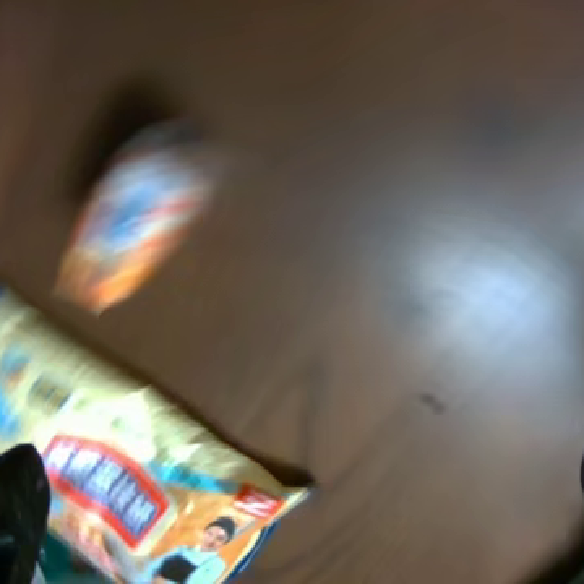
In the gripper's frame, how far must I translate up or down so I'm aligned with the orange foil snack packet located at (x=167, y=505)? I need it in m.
You'd move 0.170 metres down.
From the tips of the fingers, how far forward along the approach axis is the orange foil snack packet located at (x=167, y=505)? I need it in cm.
15.4 centimetres or so.
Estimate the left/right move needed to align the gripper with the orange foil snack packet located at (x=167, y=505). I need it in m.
Roughly 0.079 metres left.
